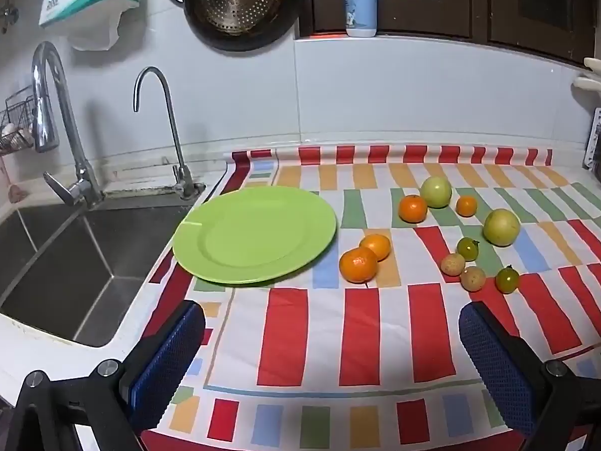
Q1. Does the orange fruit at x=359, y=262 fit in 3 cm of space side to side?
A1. No.

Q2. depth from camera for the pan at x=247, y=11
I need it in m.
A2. 0.429 m.

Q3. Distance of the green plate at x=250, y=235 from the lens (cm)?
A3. 40.6 cm.

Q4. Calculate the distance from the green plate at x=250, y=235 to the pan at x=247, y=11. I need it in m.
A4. 0.377 m.

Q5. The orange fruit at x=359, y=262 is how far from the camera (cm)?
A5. 31.8 cm.

